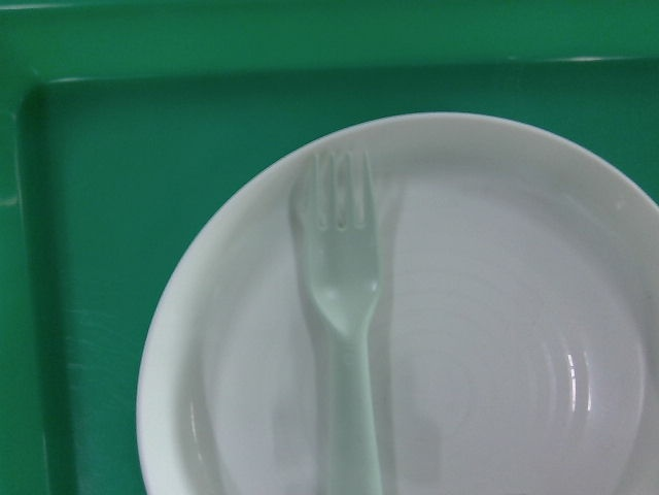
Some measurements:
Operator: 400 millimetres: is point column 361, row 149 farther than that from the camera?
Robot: nope
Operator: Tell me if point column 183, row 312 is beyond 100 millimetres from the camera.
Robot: yep
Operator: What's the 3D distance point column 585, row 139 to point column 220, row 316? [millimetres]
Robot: 139 millimetres
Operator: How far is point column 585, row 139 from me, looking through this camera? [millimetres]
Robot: 167 millimetres
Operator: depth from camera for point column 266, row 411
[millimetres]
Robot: 160 millimetres
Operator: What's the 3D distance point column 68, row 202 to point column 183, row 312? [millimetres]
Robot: 59 millimetres
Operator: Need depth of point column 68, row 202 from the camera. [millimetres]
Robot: 163 millimetres
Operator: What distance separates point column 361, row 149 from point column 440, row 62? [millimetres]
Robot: 47 millimetres
